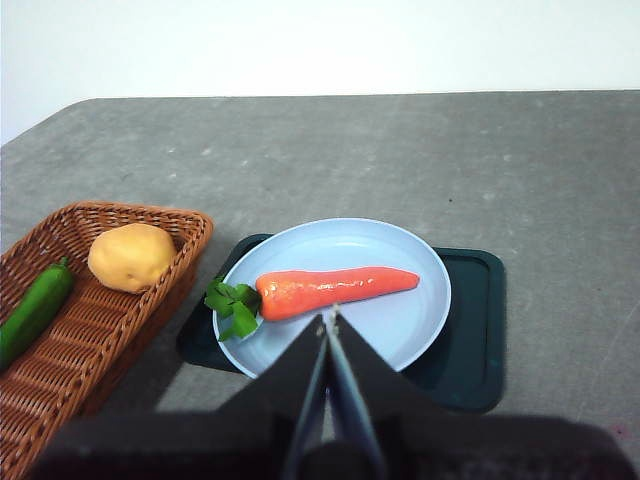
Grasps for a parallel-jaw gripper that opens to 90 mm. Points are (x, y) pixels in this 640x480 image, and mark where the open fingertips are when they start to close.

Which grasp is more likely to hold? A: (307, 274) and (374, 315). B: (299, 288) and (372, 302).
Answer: A

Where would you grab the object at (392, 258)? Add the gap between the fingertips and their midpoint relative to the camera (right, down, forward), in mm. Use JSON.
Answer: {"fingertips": [[330, 269], [337, 324]], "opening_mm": 65, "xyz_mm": [5, 49, 391]}

